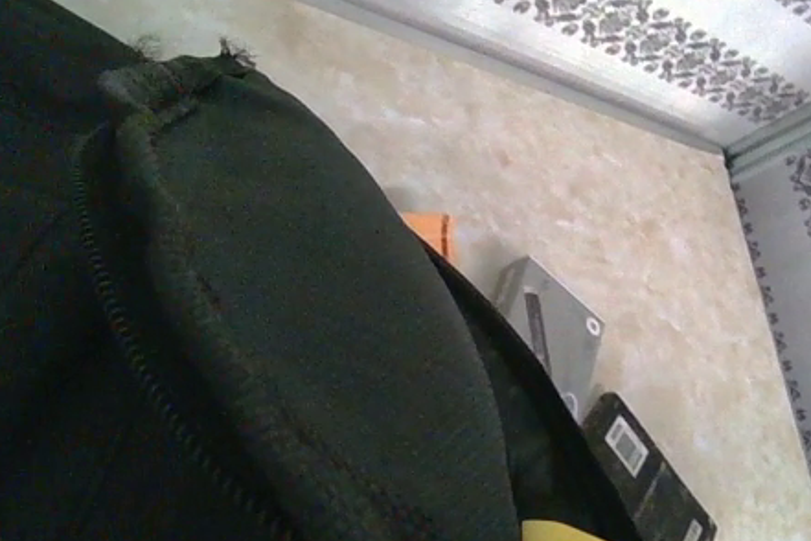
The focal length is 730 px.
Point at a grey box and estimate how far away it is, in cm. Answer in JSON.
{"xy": [554, 322], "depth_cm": 50.7}
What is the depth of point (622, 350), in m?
0.605
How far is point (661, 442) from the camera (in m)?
0.600
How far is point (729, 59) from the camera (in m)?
0.729
